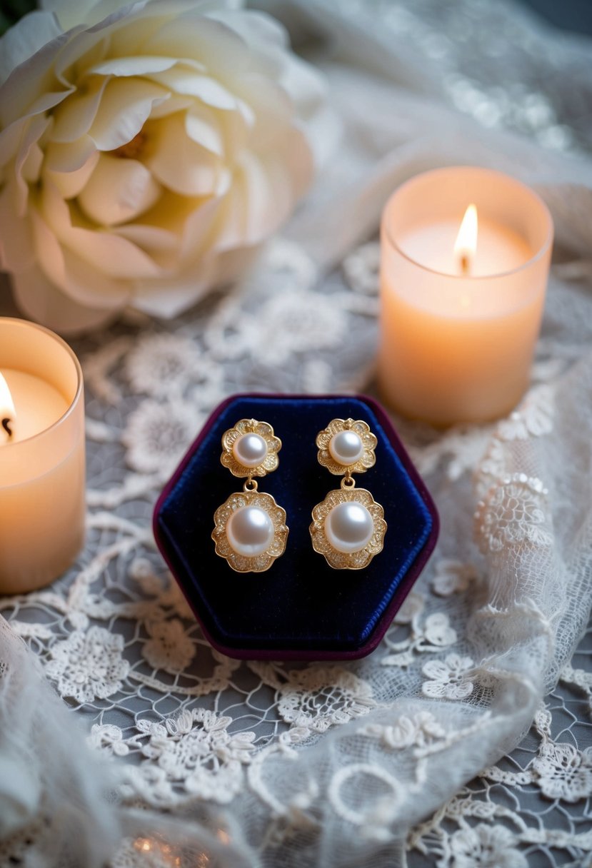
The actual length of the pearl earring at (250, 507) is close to 3.5 cm.
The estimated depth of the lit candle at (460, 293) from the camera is 34.5 cm.
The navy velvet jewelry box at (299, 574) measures 6.4 cm across.
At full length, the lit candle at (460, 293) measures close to 6.5 cm.
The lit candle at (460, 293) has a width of 4.1 cm.
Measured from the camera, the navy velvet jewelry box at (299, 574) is 32.1 cm away.
